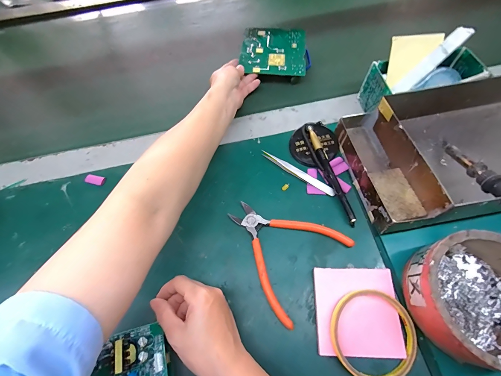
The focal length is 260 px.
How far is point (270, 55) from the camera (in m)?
0.450
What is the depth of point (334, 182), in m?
0.340
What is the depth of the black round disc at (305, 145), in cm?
36.9
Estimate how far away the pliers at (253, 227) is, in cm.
31.5
